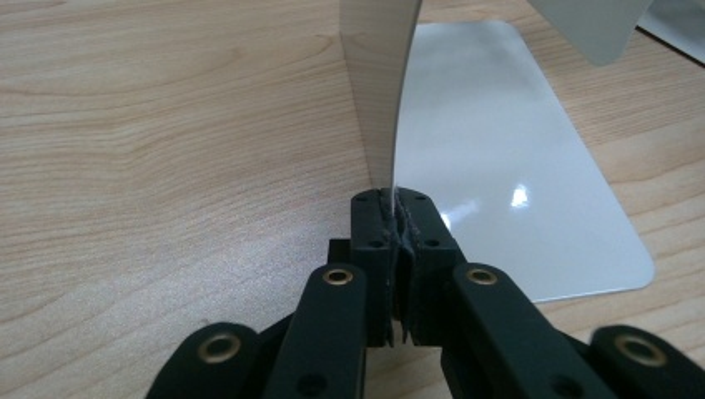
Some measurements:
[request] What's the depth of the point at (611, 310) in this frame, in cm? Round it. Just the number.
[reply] 11
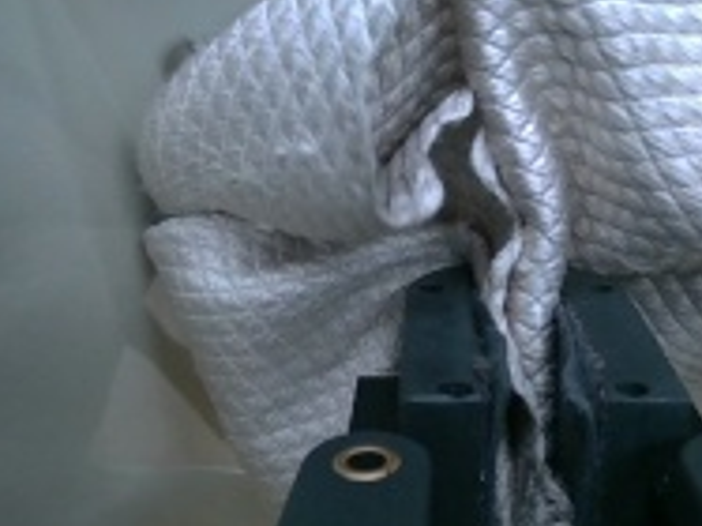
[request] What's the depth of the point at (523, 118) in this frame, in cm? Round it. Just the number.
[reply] 10
